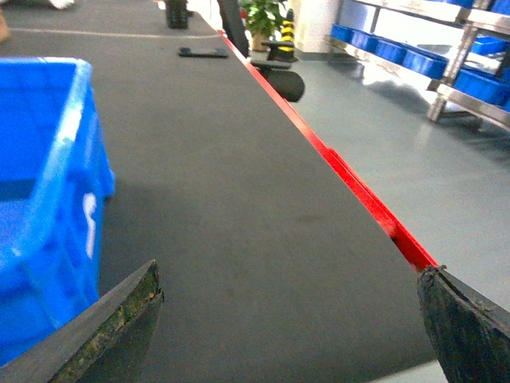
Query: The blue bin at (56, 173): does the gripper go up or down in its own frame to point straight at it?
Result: down
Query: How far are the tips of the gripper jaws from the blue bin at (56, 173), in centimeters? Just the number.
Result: 20.1
